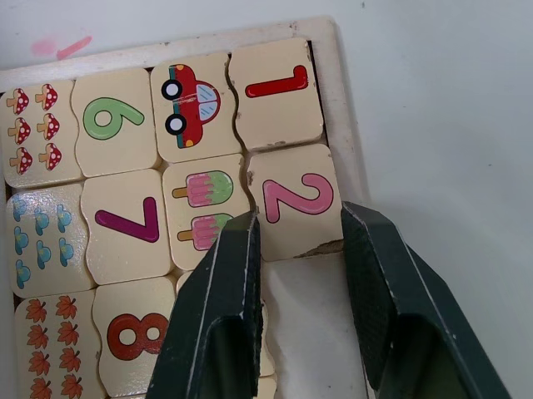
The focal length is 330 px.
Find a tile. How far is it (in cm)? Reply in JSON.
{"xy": [293, 187], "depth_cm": 10.6}
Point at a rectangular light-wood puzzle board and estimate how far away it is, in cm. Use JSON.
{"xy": [136, 149], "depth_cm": 11.6}
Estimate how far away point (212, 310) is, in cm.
6.1
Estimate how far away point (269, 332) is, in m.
0.111
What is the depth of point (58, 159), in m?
0.116
